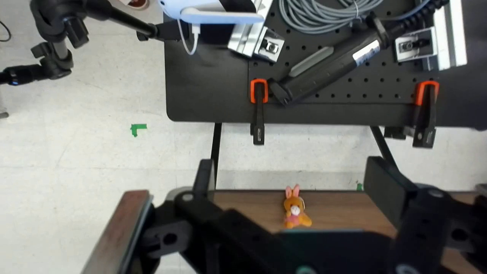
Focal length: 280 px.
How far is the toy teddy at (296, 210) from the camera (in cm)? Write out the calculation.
Actual span ≈ 8.0 cm
Endpoints: (294, 186), (298, 225)
Span in pixels = √((298 − 294)² + (225 − 186)²) = 39 px
Distance = focal length × actual span / span in pixels = 280 × 8.0 / 39 = 57.4 cm
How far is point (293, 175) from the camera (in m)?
1.362
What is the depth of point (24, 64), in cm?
133.1
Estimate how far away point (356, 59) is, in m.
0.451
